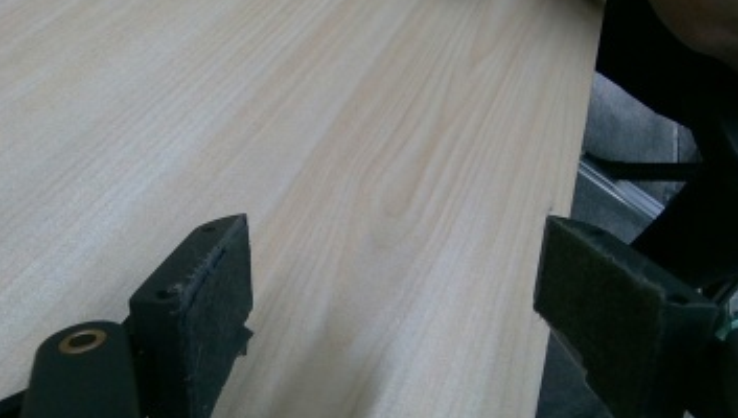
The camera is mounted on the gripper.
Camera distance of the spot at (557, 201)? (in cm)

20.4 cm

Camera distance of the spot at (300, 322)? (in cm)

13.1 cm

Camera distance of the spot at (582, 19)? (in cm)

30.5 cm

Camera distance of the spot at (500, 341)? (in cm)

15.6 cm

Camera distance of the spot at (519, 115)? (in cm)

22.5 cm

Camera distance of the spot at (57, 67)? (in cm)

13.8 cm

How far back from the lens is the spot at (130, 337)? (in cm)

6.7 cm

